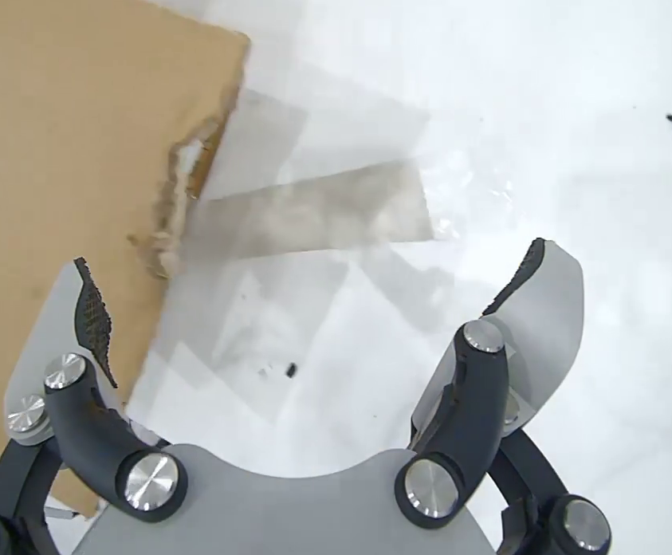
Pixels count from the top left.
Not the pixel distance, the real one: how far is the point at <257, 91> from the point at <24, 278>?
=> 7.2 inches
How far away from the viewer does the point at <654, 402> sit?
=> 7.3 inches
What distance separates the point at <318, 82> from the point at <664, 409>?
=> 9.9 inches
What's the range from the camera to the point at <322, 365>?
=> 10.1 inches
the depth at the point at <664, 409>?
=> 7.2 inches
